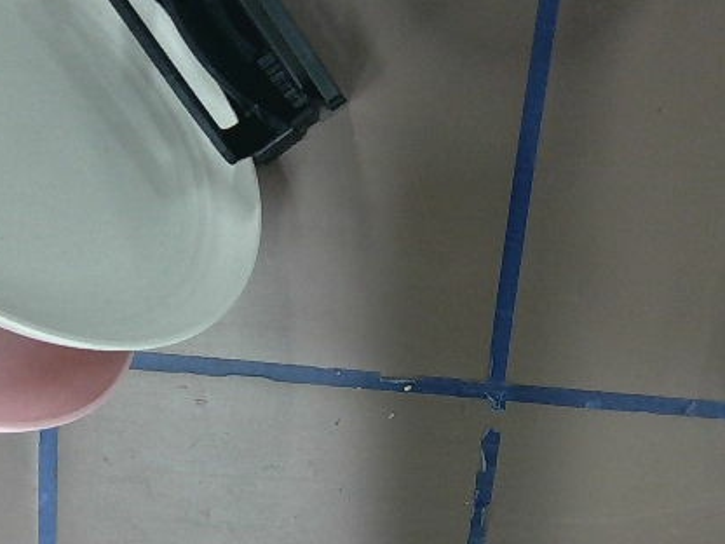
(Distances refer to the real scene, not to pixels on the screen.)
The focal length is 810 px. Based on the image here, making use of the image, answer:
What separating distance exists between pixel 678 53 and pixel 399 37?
13.8 centimetres

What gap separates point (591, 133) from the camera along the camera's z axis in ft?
1.366

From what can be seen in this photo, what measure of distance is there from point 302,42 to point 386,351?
0.171 meters

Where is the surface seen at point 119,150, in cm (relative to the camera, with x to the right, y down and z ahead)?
(-10.7, -5.3, 35.8)

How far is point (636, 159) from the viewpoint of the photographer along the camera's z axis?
0.419 m

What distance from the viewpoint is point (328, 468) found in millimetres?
443

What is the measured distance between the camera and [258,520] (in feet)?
1.468

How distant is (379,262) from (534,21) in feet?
0.460

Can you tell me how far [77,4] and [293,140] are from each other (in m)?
0.114

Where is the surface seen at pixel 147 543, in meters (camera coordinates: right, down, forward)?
(-0.122, 0.154, 0.448)

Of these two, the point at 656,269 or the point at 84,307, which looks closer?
the point at 84,307

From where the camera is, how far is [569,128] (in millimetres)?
415

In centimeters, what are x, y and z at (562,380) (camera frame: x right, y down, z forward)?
(10.8, 5.9, 43.8)

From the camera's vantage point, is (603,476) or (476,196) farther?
(603,476)

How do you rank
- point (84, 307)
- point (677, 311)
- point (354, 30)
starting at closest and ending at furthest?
point (84, 307), point (354, 30), point (677, 311)

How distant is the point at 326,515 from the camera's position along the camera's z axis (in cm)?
44.8

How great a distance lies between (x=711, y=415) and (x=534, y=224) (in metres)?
0.148

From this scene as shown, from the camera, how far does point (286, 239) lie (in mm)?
421

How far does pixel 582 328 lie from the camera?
43.4 cm

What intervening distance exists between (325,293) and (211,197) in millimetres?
84

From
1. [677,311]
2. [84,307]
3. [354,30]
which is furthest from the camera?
[677,311]

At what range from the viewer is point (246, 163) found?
0.381 meters

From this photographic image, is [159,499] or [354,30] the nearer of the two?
[354,30]
